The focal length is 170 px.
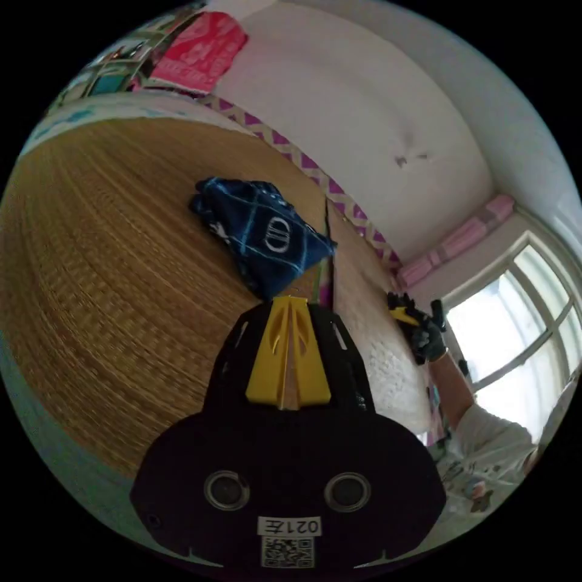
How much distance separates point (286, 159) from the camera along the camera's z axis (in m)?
1.71

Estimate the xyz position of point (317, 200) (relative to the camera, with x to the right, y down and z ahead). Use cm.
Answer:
(20.6, -83.5, 134.1)

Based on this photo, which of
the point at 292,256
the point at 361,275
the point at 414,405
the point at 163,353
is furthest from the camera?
the point at 361,275

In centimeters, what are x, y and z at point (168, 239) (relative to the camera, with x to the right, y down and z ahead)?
(-23.3, -10.9, 25.9)

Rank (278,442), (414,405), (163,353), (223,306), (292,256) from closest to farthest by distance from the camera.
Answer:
(278,442), (163,353), (223,306), (292,256), (414,405)

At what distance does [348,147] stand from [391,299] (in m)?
1.96

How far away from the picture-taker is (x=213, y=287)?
11.18 inches

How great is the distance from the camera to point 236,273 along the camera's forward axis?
0.34 metres

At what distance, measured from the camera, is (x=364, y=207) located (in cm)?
211.9

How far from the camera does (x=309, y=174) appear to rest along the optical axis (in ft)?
6.29

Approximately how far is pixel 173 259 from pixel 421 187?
9.569 feet

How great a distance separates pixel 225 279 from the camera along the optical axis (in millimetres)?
310

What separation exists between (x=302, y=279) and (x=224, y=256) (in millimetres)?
221

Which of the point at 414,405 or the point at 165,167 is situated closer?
the point at 165,167

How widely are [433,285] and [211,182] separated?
2.82m

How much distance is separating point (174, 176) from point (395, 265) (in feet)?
10.21

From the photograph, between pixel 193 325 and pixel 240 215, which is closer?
pixel 193 325

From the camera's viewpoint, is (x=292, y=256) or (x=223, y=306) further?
(x=292, y=256)

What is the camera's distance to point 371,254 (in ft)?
6.34

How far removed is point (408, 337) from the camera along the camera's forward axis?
1072mm

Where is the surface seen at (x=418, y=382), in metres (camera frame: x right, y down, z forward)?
(0.829, 0.560, 0.873)

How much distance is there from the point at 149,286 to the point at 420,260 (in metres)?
2.97

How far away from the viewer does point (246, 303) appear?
1.033 feet
